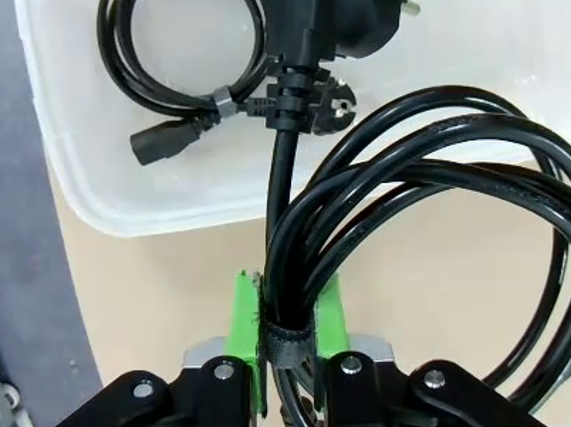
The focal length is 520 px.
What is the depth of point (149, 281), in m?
0.404
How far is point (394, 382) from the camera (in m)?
0.104
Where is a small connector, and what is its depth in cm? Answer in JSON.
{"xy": [164, 141], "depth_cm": 33.3}
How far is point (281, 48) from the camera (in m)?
0.128
